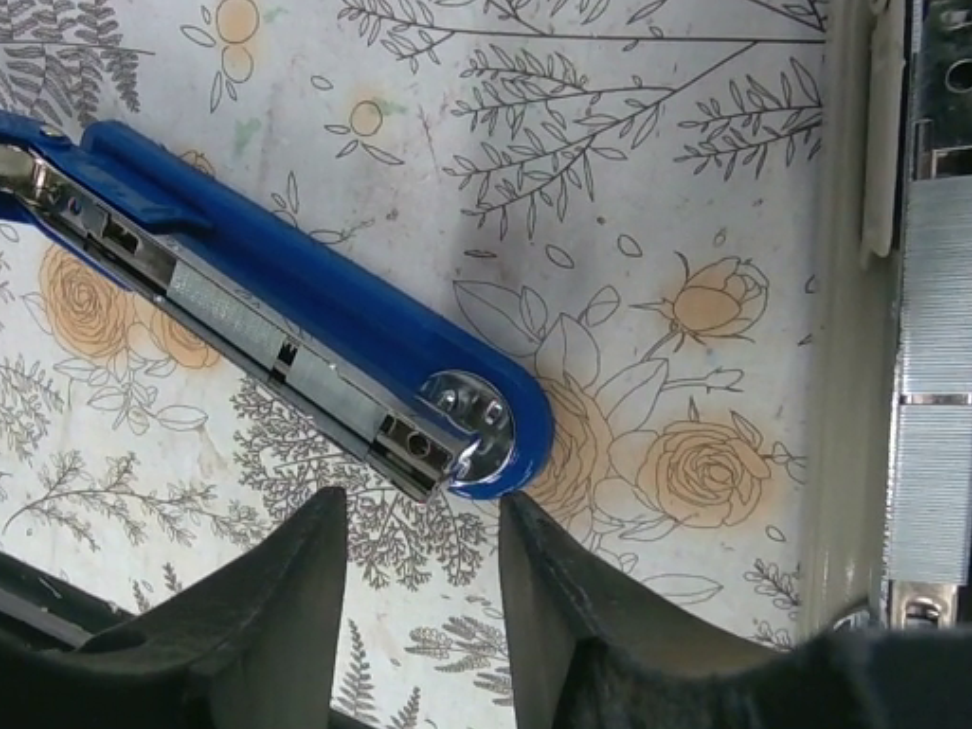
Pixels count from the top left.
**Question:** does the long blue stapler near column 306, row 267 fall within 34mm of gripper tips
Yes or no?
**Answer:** no

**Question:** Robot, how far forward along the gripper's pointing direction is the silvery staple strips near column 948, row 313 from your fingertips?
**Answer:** ~6mm

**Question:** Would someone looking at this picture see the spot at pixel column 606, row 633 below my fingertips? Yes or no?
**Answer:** yes

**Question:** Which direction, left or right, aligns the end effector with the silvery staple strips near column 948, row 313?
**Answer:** right

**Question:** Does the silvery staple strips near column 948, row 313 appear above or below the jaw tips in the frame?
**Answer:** above

